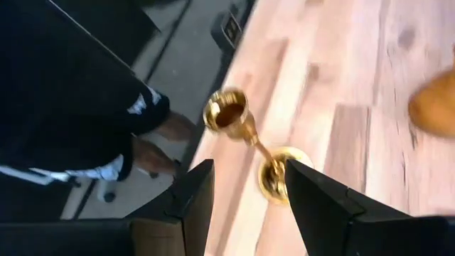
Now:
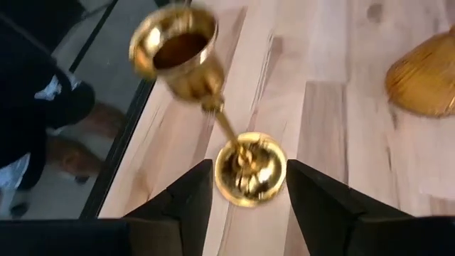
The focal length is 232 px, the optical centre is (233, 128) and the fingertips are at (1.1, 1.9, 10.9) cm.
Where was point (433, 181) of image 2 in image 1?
[443, 195]
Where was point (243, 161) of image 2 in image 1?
[278, 171]
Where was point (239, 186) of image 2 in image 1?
[277, 190]
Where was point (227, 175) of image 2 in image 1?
[266, 180]
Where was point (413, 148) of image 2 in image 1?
[428, 166]
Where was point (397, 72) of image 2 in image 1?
[419, 97]
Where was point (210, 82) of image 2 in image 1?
[248, 130]
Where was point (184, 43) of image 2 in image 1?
[232, 110]
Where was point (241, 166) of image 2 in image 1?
[277, 175]
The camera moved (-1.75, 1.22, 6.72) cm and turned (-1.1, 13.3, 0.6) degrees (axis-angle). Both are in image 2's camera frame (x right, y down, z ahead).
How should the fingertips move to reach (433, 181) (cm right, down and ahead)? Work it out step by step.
Same point in image 1: (443, 195)
Lens distortion: small
Corrected for the turn = (443, 195) rotated by (1.1, -13.3, -0.6) degrees = (361, 179)
Parallax in x = 361 - 433 = -72 px
Pixels from centre = 361 - 233 = 128 px
Depth = (focal length * move right - pixels from centre * move ahead) / parallax = (232 * (-1.75) - 128 * 6.72) / (-72) = (-406 - 860.16) / (-72) = -1266.16 / (-72) = 17.6 cm
Right of the camera: about 15.3 cm
Down from the camera: about 4.1 cm
From the fingertips = (right, down, depth) - fingertips = (15.3, 4.1, 17.6) - (1.1, 1.9, 10.9) = (14.2, 2.2, 6.7) cm
Is that point where the fingertips would close? no
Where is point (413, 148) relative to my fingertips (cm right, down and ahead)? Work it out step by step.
Same point in image 1: (428, 166)
Lens distortion: small
Corrected for the turn = (428, 166) rotated by (1.1, -13.3, -0.6) degrees = (350, 155)
Parallax in x = 350 - 413 = -63 px
Pixels from centre = 350 - 233 = 117 px
Depth = (focal length * move right - pixels from centre * move ahead) / parallax = (232 * (-1.75) - 117 * 6.72) / (-63) = (-406 - 786.24) / (-63) = -1192.24 / (-63) = 18.9 cm
Right of the camera: about 14.8 cm
Down from the camera: about 1.7 cm
From the fingertips = (right, down, depth) - fingertips = (14.8, 1.7, 18.9) - (1.1, 1.9, 10.9) = (13.7, -0.2, 8.0) cm
Is that point where the fingertips would close? no
